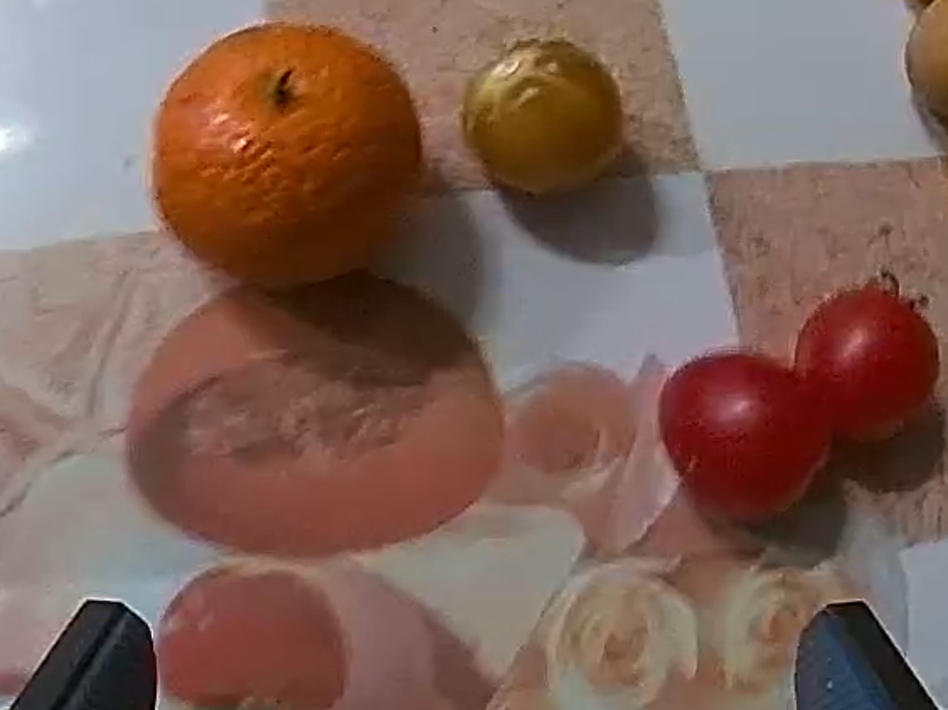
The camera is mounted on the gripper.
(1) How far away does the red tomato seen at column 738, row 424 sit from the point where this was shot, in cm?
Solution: The depth of the red tomato seen at column 738, row 424 is 13.3 cm.
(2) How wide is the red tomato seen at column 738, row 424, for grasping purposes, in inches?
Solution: The real width of the red tomato seen at column 738, row 424 is roughly 0.9 in.
